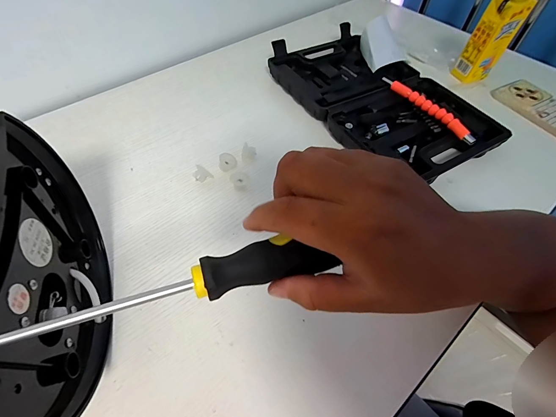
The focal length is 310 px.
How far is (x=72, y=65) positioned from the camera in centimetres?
101.1

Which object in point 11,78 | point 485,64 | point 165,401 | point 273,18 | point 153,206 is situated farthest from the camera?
point 273,18

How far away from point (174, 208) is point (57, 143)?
0.21 meters

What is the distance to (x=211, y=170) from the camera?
1.370ft

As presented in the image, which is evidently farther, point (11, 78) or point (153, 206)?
point (11, 78)

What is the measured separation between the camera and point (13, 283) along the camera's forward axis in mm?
205

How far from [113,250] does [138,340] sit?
10.9 centimetres

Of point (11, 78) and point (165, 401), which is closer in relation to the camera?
point (165, 401)

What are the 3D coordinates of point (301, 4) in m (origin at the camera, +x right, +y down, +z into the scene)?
(0.083, -0.705, 1.064)

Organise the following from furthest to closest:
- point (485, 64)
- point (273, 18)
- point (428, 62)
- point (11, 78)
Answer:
1. point (273, 18)
2. point (428, 62)
3. point (485, 64)
4. point (11, 78)

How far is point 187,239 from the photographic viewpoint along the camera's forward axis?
1.163 feet

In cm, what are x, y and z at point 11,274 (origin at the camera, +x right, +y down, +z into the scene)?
(-17.7, 4.4, 20.5)

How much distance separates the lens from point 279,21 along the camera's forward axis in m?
1.15

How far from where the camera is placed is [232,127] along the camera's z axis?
0.47 m

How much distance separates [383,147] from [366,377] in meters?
0.29

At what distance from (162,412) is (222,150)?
31.5 cm

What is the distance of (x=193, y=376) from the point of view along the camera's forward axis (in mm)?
273

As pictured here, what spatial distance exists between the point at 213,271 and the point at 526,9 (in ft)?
2.08

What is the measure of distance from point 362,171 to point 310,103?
0.35 metres

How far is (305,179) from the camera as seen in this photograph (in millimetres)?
147

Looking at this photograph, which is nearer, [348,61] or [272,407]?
[272,407]

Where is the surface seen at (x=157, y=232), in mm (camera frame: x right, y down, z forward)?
(-141, 28, 361)

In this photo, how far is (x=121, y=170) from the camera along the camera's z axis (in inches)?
16.30
